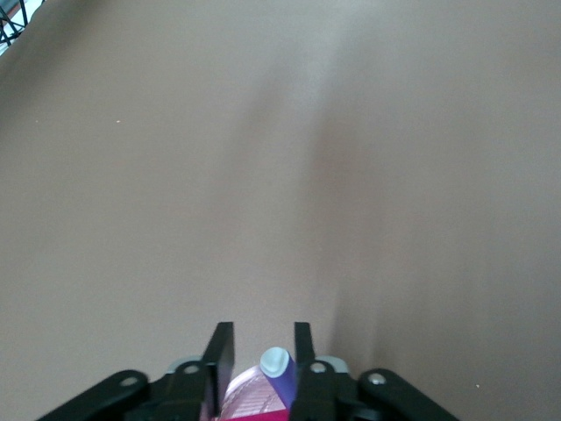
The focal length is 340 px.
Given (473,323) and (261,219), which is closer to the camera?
(473,323)

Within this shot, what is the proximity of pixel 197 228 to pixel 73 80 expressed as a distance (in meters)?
0.343

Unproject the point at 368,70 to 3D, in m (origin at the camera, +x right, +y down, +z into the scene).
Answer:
(0.101, -0.171, 0.401)

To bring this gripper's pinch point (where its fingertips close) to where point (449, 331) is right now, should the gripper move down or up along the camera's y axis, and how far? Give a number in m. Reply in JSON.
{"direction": "down", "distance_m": 0.029}

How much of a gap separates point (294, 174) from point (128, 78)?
11.85 inches

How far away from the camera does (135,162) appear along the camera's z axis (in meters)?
0.398

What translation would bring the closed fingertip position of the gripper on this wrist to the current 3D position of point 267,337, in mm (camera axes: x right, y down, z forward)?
(-3, 40, 118)

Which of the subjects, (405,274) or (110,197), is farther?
(110,197)

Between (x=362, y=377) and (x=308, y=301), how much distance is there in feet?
0.591

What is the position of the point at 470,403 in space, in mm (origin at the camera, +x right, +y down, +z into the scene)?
(132, 133, 238)

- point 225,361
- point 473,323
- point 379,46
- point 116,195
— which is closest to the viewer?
point 225,361

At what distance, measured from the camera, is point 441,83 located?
374mm

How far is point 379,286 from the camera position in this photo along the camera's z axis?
0.285 m

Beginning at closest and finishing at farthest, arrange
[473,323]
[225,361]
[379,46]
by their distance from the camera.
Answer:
[225,361] < [473,323] < [379,46]

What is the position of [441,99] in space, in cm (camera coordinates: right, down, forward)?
(17.0, -12.4, 36.4)

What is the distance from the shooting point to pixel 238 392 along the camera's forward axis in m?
0.250

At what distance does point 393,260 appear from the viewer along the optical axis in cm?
29.3

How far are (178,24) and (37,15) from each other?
0.976ft

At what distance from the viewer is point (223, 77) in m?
0.440

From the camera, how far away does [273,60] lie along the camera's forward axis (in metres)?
0.439

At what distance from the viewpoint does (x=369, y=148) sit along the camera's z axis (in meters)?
0.350

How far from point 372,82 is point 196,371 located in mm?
370

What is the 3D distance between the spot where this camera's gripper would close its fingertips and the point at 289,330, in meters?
0.123

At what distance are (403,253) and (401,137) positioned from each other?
0.128m

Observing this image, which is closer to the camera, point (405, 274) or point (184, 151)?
point (405, 274)

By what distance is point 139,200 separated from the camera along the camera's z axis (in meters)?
0.371

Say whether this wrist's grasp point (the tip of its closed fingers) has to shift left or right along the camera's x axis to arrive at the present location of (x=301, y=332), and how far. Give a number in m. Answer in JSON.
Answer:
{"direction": "right", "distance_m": 0.019}
